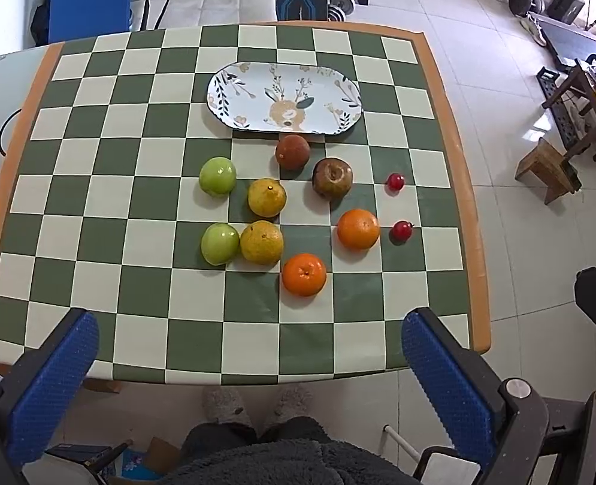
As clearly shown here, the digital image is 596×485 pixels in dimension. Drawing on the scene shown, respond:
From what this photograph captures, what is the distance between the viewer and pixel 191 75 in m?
0.626

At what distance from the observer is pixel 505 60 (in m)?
1.875

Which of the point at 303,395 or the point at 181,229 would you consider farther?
the point at 303,395

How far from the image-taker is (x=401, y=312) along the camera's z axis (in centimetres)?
55.3

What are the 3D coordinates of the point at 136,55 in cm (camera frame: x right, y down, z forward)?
(-32.3, -38.1, 62.6)

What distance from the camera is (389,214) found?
1.960 ft

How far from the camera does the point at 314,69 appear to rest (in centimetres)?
64.2

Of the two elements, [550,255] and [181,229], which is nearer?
[181,229]

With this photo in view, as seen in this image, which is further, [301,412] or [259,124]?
[301,412]

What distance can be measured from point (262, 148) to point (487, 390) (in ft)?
1.856

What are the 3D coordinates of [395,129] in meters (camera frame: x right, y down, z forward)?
(0.187, -0.206, 0.650)

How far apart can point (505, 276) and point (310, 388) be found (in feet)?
3.099

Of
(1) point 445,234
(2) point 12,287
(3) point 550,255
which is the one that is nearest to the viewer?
(2) point 12,287

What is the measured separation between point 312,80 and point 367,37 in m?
0.211

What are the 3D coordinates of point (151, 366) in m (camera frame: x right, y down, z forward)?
(-0.202, 0.182, 0.473)

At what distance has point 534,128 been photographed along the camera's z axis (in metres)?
1.722

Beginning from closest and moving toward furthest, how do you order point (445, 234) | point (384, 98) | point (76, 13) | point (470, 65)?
point (445, 234)
point (384, 98)
point (76, 13)
point (470, 65)

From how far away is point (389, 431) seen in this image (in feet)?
3.709

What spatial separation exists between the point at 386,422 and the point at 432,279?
2.741ft

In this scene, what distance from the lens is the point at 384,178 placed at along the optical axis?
24.23 inches

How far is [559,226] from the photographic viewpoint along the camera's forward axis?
1.543 metres

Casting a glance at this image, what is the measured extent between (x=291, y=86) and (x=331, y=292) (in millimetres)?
379

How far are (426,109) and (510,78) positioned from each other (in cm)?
171.3
